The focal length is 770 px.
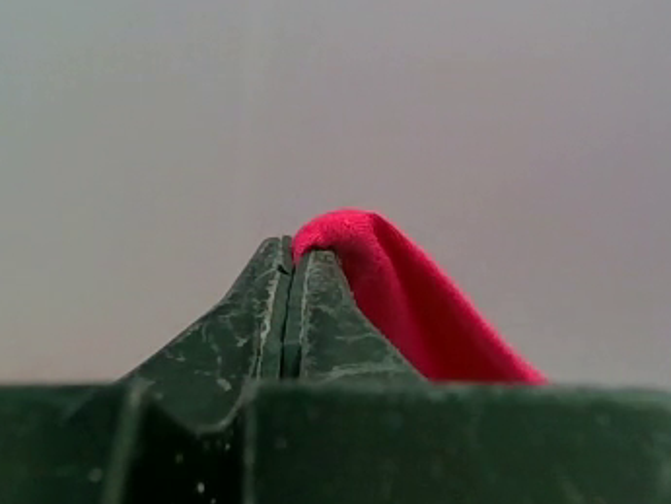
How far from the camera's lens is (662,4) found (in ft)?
1.820

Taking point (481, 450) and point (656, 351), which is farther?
point (656, 351)

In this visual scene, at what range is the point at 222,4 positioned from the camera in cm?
50.7

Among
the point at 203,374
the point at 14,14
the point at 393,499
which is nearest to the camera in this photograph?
the point at 393,499

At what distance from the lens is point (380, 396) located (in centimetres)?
3.6

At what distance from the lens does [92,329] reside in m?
0.630

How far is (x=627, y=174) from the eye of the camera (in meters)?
0.632

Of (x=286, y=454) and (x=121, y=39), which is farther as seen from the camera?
(x=121, y=39)

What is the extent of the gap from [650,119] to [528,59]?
0.405ft

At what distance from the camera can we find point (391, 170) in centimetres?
59.7

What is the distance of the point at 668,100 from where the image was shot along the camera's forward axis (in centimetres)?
60.0

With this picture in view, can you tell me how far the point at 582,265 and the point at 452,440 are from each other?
676 mm

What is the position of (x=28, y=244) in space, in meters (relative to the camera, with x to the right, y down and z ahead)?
(-0.234, -0.006, 0.579)

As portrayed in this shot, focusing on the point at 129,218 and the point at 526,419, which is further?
the point at 129,218

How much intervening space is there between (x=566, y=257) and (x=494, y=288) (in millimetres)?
68

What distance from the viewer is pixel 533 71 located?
56.8cm

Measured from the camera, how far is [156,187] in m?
0.572

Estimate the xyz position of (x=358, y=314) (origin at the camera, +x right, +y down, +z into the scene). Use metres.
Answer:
(0.003, 0.008, 0.107)

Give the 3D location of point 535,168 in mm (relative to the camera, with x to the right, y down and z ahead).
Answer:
(162, -68, 616)

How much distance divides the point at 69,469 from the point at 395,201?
1.914ft

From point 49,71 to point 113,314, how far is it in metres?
0.209

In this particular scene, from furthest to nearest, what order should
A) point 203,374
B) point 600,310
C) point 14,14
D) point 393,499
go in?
point 600,310
point 14,14
point 203,374
point 393,499

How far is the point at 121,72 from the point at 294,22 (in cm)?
12.6
